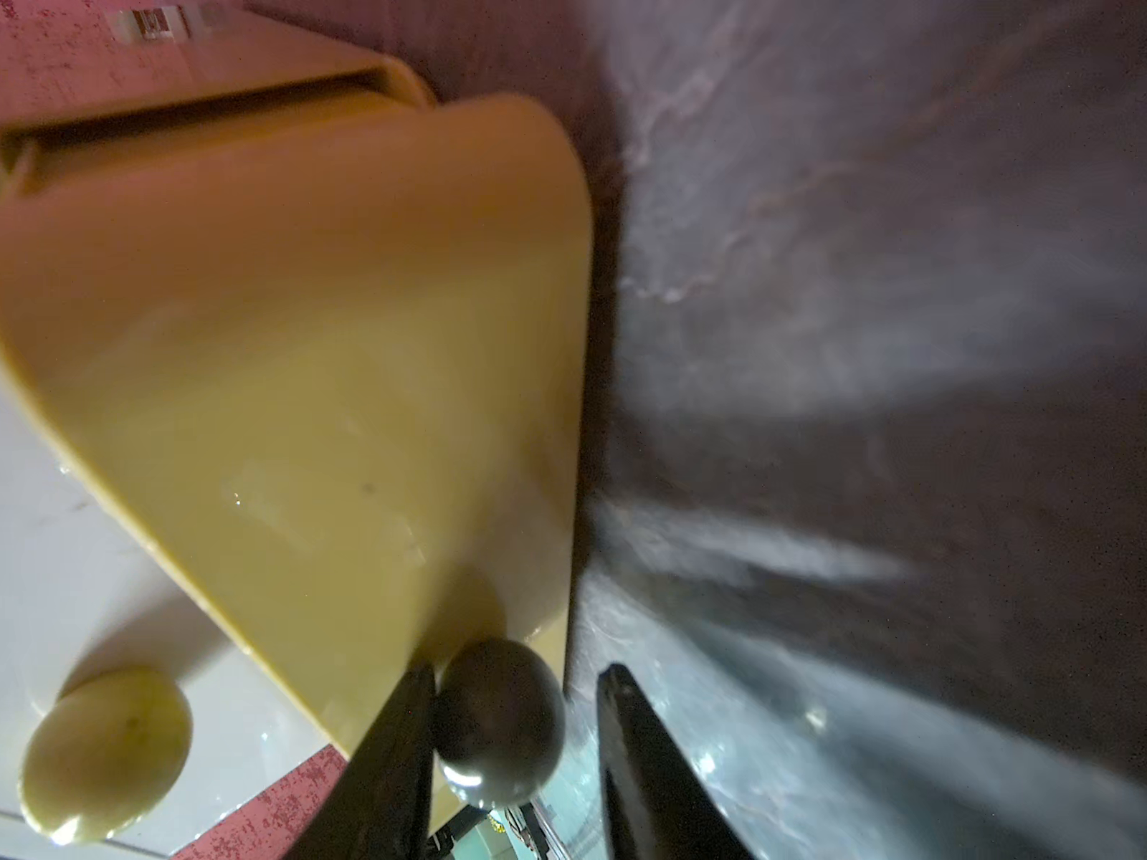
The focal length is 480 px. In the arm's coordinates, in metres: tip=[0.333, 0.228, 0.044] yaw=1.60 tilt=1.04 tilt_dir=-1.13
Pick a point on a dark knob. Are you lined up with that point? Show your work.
Dark knob: pixel (496, 724)
Where the gripper would land if it went straight down: (513, 696)
Error right in the picture ≈ 0.003 m
Error up in the picture ≈ 0.007 m, ignoring height (the point only appears below the landing spot because of the viewpoint)
Picture right, in the arm's axes = (cos(yaw), sin(yaw)) = (cos(1.60), sin(1.60)) = (-0.029, 1.000)
Picture up, in the arm's axes = (-sin(yaw), cos(yaw)) = (-1.000, -0.029)
Move = error right · picture right + error up · picture up = 0.003 · (-0.029, 1.000) + 0.007 · (-1.000, -0.029) = (-0.007, 0.003) m
New position = tip + move = (0.333, 0.228) + (-0.007, 0.003) = (0.326, 0.231) m
Length of the move = √((-0.007)² + 0.003²) = 0.008 m
Lined up (within 0.02 m)? 0.008 < 0.02, so yes
